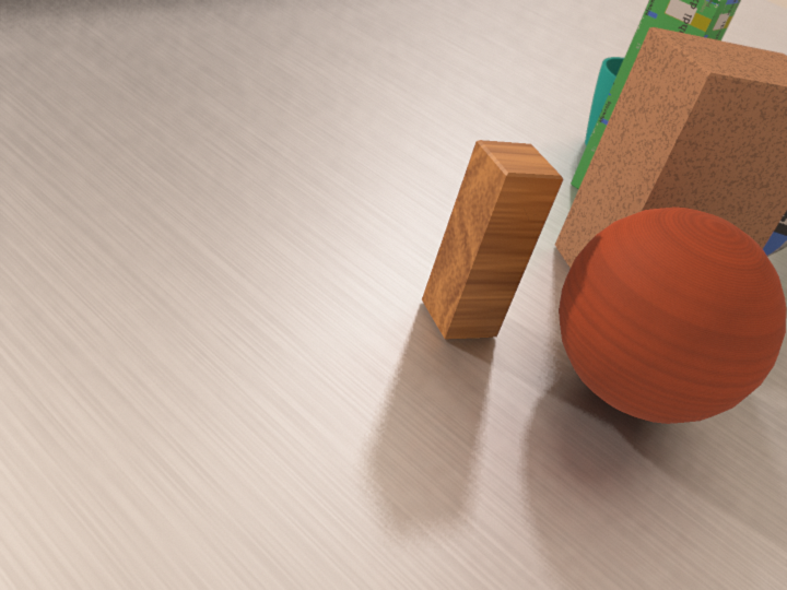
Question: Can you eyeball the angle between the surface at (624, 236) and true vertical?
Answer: ~40 degrees

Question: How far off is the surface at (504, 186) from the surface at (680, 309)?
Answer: ~0.06 m

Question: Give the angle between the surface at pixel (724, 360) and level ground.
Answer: ~77 degrees

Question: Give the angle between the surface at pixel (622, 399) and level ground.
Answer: ~60 degrees

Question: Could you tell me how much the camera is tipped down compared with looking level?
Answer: ~34 degrees

